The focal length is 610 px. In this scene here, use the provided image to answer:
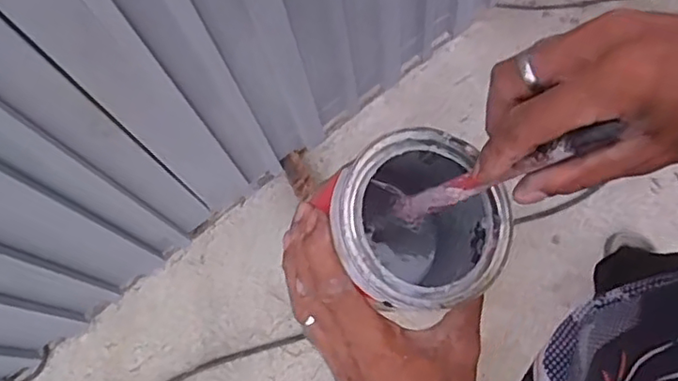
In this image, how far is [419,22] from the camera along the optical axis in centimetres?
141.4

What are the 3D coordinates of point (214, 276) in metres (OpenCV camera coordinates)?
(-0.290, 0.201, 1.433)

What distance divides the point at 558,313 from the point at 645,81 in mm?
1228

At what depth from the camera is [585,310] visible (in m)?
0.475

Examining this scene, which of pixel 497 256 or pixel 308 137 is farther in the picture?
pixel 308 137

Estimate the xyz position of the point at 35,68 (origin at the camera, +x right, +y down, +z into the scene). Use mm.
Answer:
(-371, -149, 749)

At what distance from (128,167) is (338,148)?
0.606 meters

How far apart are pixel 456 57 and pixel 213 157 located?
2.340 ft

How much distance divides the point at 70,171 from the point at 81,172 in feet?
0.066

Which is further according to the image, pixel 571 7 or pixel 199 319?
pixel 571 7

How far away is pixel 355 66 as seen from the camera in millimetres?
1354

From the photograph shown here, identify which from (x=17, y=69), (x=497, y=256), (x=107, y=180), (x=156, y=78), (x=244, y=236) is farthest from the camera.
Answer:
(x=244, y=236)

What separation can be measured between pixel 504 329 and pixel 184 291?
729mm

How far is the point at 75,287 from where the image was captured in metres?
1.217

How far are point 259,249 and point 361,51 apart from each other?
1.726 feet

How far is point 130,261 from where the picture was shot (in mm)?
1269

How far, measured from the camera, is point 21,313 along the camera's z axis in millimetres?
1140

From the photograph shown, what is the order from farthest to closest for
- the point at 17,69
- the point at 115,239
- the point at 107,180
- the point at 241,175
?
the point at 241,175
the point at 115,239
the point at 107,180
the point at 17,69

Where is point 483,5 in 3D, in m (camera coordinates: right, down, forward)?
(0.352, -0.453, 1.499)

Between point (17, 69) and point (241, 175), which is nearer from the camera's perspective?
point (17, 69)

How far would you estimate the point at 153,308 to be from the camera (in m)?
1.429

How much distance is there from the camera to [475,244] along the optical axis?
399mm

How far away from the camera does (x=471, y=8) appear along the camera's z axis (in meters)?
1.494
